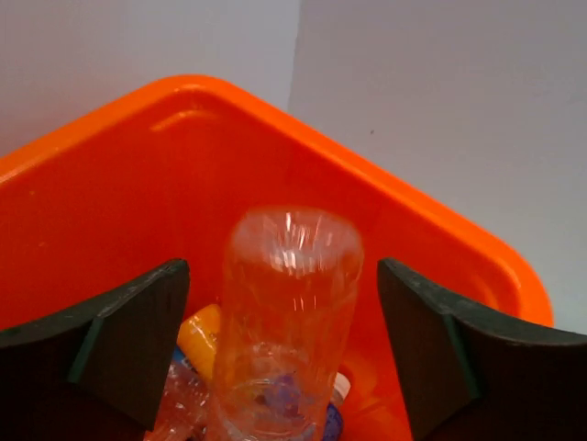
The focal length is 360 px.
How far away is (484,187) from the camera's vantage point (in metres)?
0.47

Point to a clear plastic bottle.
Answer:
(289, 313)

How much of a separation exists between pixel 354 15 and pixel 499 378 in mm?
453

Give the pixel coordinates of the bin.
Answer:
(367, 184)

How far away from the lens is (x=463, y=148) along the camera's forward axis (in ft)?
1.50

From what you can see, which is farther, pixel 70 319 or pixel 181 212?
pixel 181 212

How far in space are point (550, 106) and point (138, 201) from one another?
16.21 inches

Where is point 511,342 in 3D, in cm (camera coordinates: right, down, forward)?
(3.7, 2.0, 6.1)

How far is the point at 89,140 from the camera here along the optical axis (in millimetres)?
223

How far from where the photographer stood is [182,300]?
0.15m

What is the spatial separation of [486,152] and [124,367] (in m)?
0.47

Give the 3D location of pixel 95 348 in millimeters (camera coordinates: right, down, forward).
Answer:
(-47, 29, 83)

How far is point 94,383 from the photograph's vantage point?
82 millimetres

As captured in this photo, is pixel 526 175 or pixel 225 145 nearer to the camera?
pixel 225 145

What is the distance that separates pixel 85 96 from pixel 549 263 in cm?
57.9

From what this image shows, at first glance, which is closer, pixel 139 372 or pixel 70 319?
pixel 70 319

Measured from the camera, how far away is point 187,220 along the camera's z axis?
34.1 cm

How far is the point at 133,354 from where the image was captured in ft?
0.34

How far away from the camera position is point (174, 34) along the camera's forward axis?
0.32 m

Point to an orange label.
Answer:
(197, 335)
